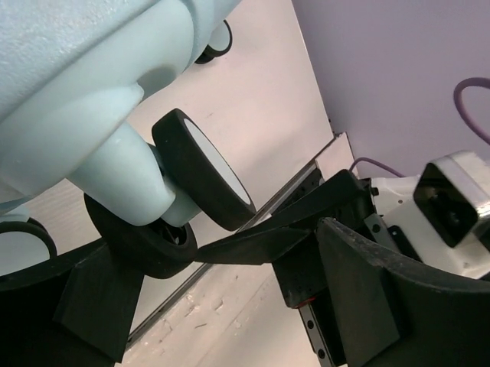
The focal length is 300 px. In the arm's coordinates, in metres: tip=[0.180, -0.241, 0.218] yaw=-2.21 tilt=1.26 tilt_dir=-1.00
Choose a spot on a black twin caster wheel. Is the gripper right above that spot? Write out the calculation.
Black twin caster wheel: pixel (218, 46)
Spot straight below the gripper: (83, 232)
Gap right in the picture ~ 0.130 m
Gap up in the picture ~ 0.255 m
Picture right, in the arm's axes = (cos(yaw), sin(yaw)) = (cos(-2.21), sin(-2.21)) = (-0.597, -0.803)
Picture up, in the arm's axes = (-sin(yaw), cos(yaw)) = (0.803, -0.597)
Move = gap right * picture right + gap up * picture up = 0.130 * (-0.597, -0.803) + 0.255 * (0.803, -0.597) = (0.127, -0.257) m
New position = tip + move = (0.180, -0.241) + (0.127, -0.257) = (0.307, -0.498) m
Distance to move = sqrt(0.127**2 + (-0.257)**2) = 0.287 m
Lined up (within 0.02 m)? 0.287 >= 0.02, so no
